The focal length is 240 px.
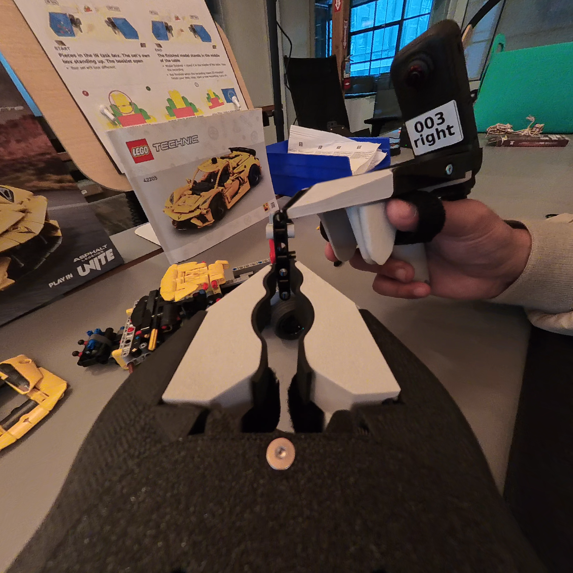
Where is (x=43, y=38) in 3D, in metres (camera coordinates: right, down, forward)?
(-0.296, -0.302, 0.293)

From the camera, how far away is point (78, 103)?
31.6 centimetres

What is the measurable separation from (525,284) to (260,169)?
452mm

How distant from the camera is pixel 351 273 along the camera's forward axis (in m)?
0.34

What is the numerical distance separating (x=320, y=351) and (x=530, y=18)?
23.869ft

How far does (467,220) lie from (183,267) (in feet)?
0.84

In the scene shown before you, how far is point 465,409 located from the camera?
0.19m

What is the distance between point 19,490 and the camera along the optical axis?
17.3 centimetres

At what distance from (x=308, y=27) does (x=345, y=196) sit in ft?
21.24

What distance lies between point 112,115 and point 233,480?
0.45 m

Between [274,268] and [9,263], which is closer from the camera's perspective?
[274,268]

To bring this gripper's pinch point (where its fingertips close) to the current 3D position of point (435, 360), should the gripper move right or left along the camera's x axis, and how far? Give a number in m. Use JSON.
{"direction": "right", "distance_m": 0.140}

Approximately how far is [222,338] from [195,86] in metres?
0.51

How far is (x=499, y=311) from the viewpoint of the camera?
10.37 inches

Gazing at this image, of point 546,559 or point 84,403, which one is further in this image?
point 84,403

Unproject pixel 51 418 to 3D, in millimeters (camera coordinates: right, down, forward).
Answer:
(-209, 117, 213)

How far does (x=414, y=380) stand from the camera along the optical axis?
0.226 feet

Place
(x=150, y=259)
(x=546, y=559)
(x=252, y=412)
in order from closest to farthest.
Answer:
(x=546, y=559), (x=252, y=412), (x=150, y=259)

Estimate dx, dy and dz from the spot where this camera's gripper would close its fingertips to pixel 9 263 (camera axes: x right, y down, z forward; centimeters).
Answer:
(-35.0, -1.5, 15.1)

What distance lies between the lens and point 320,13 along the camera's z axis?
4.51 meters

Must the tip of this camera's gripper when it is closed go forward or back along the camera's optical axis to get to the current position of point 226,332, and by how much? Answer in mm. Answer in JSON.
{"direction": "back", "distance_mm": 68}

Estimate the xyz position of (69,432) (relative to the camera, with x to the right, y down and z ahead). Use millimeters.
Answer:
(-182, 123, 202)

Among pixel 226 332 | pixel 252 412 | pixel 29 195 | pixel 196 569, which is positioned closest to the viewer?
pixel 196 569

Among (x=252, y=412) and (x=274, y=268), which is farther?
(x=252, y=412)

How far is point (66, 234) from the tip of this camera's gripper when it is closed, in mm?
370

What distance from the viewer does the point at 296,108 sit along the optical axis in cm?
123.7

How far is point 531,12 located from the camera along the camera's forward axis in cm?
400.9
